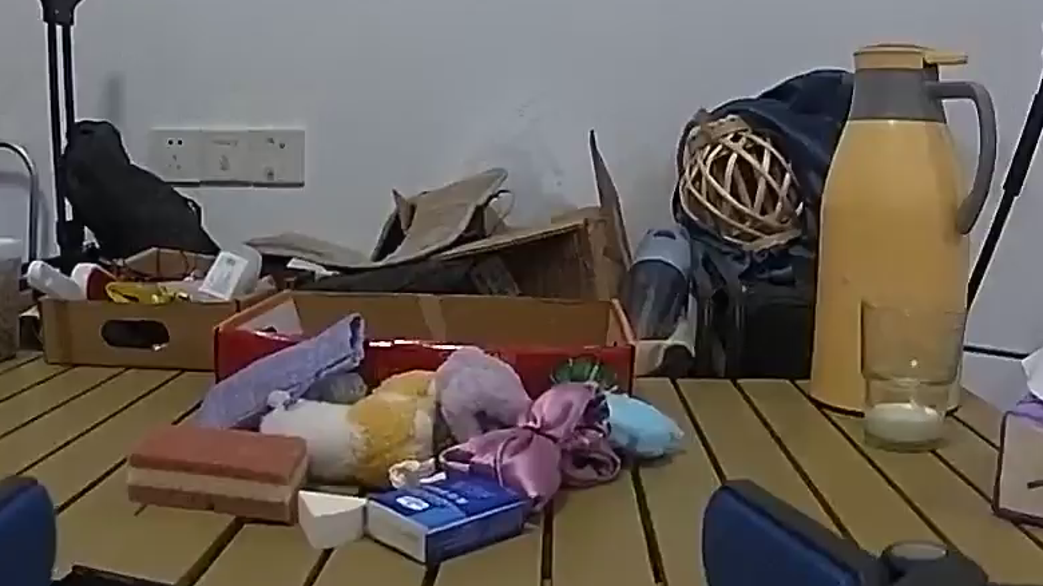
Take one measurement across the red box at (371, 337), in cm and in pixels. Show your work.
Actual size ≈ 32.9 cm
Endpoints: (217, 330), (634, 351)
Size in the image = √((634 - 217)² + (351 - 330)²) = 418 px
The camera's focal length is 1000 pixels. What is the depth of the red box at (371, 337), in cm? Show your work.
Distance = focal length · actual size / size in the image = 1000 · 32.9 / 418 = 78.7 cm
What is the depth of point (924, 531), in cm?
51.6
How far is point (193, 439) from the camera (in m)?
0.615
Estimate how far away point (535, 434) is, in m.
0.605
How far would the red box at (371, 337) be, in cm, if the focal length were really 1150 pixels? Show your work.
Distance = focal length · actual size / size in the image = 1150 · 32.9 / 418 = 90.5 cm
